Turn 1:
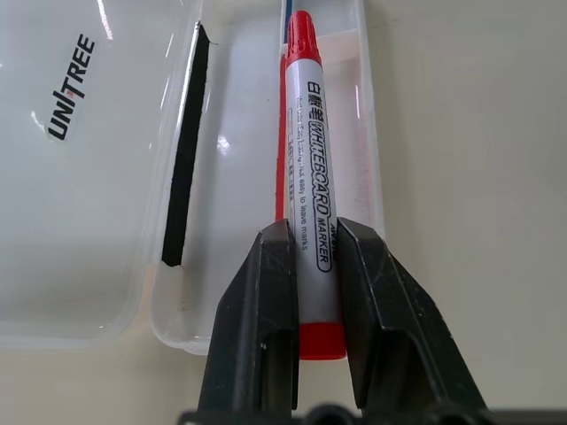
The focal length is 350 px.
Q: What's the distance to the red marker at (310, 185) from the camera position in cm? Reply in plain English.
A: From the lens, the red marker at (310, 185) is about 9.9 cm away.
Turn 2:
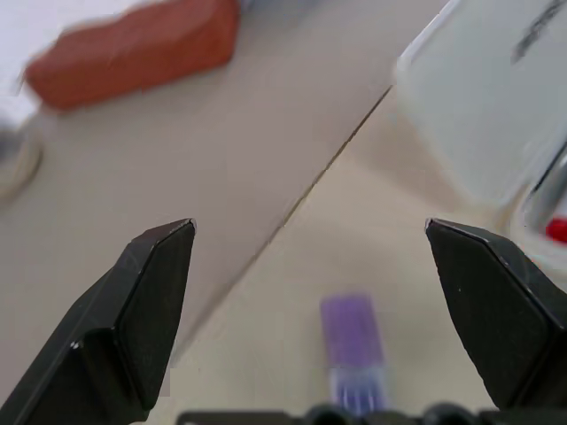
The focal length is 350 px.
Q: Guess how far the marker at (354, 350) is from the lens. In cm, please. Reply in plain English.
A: Along the camera's viewing axis, the marker at (354, 350) is 15.6 cm out.
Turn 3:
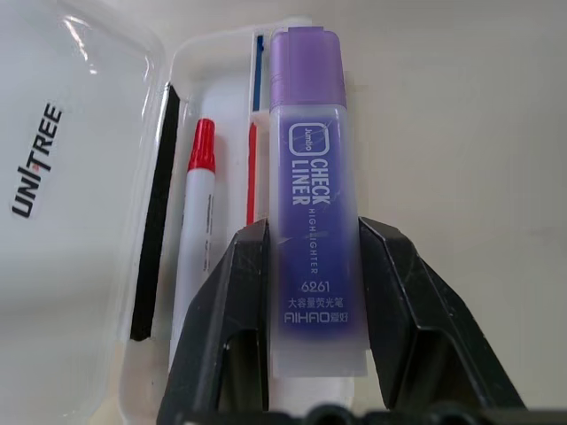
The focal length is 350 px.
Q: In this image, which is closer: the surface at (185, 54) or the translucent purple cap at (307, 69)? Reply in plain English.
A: Between the surface at (185, 54) and the translucent purple cap at (307, 69), the one that comes first in depth is the translucent purple cap at (307, 69).
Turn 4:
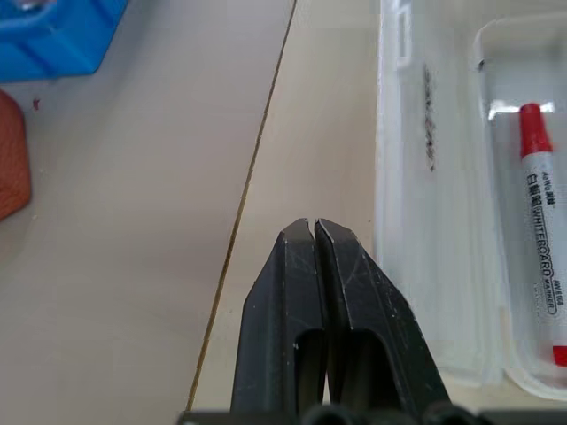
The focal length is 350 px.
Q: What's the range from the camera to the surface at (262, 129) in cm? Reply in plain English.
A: From where the picture was taken, the surface at (262, 129) is about 22.5 cm away.
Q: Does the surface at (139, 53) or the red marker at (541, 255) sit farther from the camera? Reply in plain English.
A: Between the red marker at (541, 255) and the surface at (139, 53), the one that lies farther from the camera is the surface at (139, 53).
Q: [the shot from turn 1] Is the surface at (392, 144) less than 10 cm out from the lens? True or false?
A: False
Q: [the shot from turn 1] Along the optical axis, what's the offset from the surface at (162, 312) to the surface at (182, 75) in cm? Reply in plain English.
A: Along the optical axis, the surface at (182, 75) is offset behind the surface at (162, 312) by 4.6 cm.
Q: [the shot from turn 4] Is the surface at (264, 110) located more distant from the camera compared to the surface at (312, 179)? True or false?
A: True
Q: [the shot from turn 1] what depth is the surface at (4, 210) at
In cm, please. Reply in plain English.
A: The surface at (4, 210) lies at roughly 11.8 cm from the camera.
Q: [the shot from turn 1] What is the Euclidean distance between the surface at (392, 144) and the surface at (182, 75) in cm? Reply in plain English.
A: The surface at (392, 144) and the surface at (182, 75) are 11.8 cm apart.
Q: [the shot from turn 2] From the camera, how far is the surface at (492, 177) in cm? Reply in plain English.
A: The camera is separated from the surface at (492, 177) by 17.5 cm.
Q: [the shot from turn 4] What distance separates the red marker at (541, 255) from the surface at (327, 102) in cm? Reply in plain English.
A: The estimated distance from the surface at (327, 102) to the red marker at (541, 255) is 14.1 cm.
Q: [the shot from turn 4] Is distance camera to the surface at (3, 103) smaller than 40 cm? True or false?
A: True
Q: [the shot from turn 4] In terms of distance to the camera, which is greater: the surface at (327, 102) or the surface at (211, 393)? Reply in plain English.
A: Between the surface at (211, 393) and the surface at (327, 102), the one that lies farther from the camera is the surface at (327, 102).
